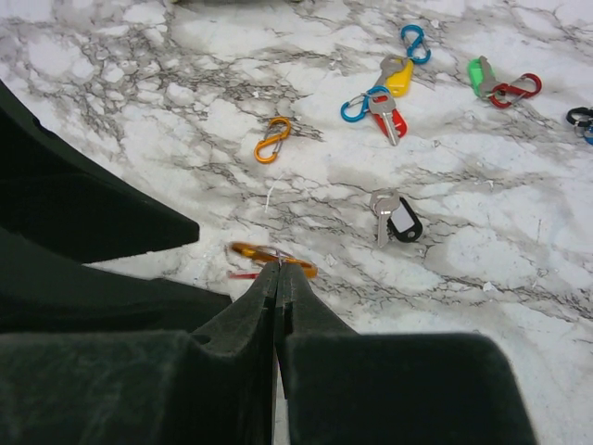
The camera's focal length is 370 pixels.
What distance separates the green key near 478,72 from the camera, in millimeters? Answer in JSON.

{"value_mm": 350}

Give me the range from the camera to the yellow key near 400,76. Give it in millimeters. Answer in JSON.

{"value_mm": 357}

Estimate the distance from the camera to the red clip near 516,90. Give it in millimeters. Answer in JSON.

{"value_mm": 333}

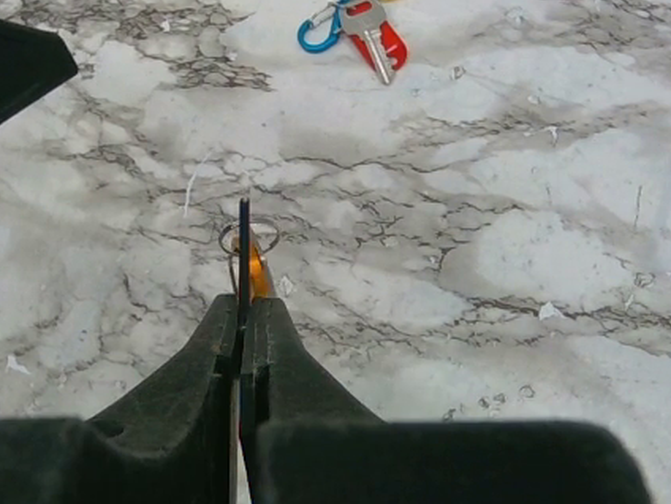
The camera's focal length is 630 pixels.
What distance separates pixel 57,355 from the camera, in millimeters? Answer in JSON.

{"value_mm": 325}

Give me the range from the camera to pixel 322,330. Give it in millimeters. Answer in JSON.

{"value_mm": 305}

Estimate the distance from the camera to pixel 95,238. Give it in millimeters. Answer in JSON.

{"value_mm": 344}

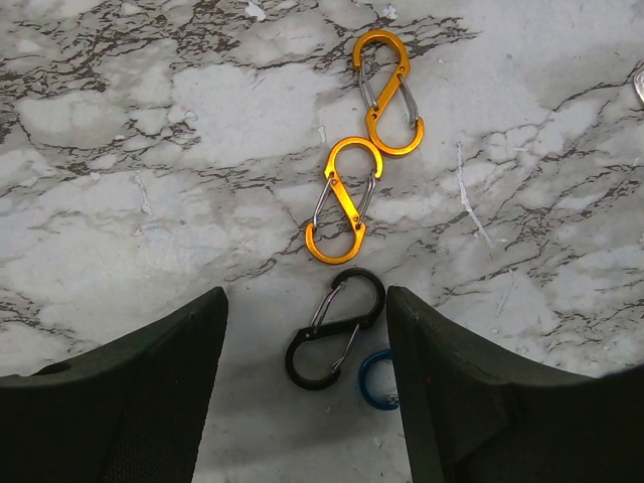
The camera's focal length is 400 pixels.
What distance separates the blue clip near 374,379 from the camera, in millimeters? Answer in JSON.

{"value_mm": 155}

Give me the range from the camera to pixel 217,414. Give it in millimeters. Answer in JSON.

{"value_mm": 151}

Estimate the distance from the camera to pixel 271,268. Give it in millimeters. Answer in JSON.

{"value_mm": 155}

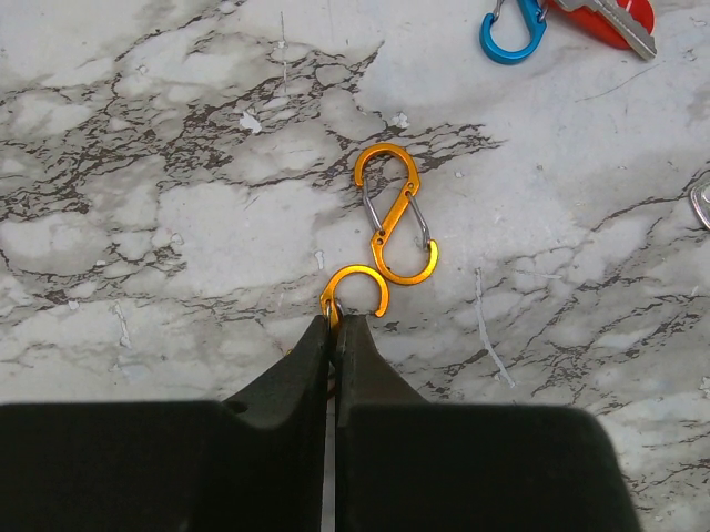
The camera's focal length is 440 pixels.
What distance separates the blue clip near 531,48 from the camera, in millimeters? Answer in JSON.

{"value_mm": 159}

Give me the range from the camera to pixel 145,443. Give it in millimeters. Answer in JSON.

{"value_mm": 32}

Estimate the distance from the camera to pixel 579,384. Give it in millimeters. Answer in JSON.

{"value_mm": 152}

